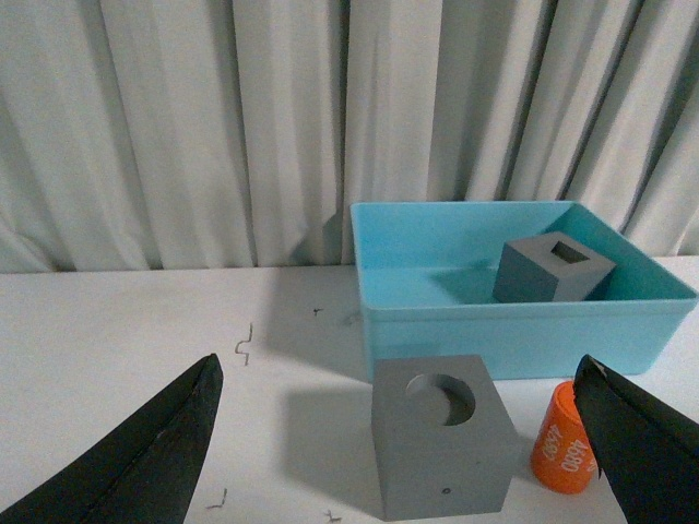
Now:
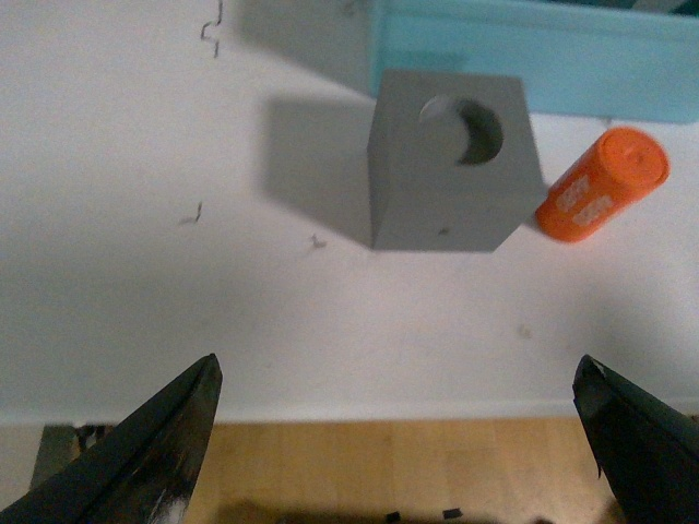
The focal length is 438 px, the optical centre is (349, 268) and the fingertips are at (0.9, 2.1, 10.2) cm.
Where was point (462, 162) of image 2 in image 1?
[446, 424]
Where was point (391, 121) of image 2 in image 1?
[384, 398]
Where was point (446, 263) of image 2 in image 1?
out of view
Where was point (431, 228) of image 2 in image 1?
[434, 488]
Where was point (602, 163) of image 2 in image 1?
[562, 411]
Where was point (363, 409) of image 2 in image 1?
out of view
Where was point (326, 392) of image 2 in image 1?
out of view
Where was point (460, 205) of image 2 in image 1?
[452, 461]
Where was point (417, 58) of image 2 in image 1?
[400, 349]
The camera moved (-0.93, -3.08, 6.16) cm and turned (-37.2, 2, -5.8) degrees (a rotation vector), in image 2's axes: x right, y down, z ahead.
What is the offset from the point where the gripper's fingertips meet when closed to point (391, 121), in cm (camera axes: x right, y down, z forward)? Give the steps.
Match in image 1: (384, 398)
Lens distortion: small
Corrected for the turn = (384, 398) rotated by (37.2, -2, 5.8) degrees = (370, 106)
Shift in x = 370 - 391 = -21 px
Pixels from centre = 370 - 349 = 21 px
Depth = (focal length · move right - pixels from centre · move ahead) / shift = (438 · (-0.93) - 21 · 6.16) / (-21) = (-407.34 - 129.36) / (-21) = -536.7 / (-21) = 25.6 cm
Right of the camera = (x - centre x) · depth / focal length = (391 - 349) · 25.6 / 438 = 2.5 cm
Down from the camera = (y - centre y) · depth / focal length = (121 - 268) · 25.6 / 438 = -8.6 cm
Offset = (right, down, depth) - fingertips = (2.5, -8.6, 25.6) - (0.9, 2.1, 10.2) = (1.6, -10.7, 15.4) cm
Would closing now pinch that exact spot? no
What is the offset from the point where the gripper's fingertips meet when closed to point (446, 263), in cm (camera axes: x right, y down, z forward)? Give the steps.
Match in image 1: out of view, so can't triangulate
Estimated depth ≈ 31.4 cm
Right of the camera = (x - centre x) · depth / focal length = (446 - 349) · 31.4 / 438 = 7.0 cm
Down from the camera = (y - centre y) · depth / focal length = (263 - 268) · 31.4 / 438 = -0.4 cm
Offset = (right, down, depth) - fingertips = (7.0, -0.4, 31.4) - (0.9, 2.1, 10.2) = (6.1, -2.5, 21.2) cm
Would closing now pinch that exact spot? no
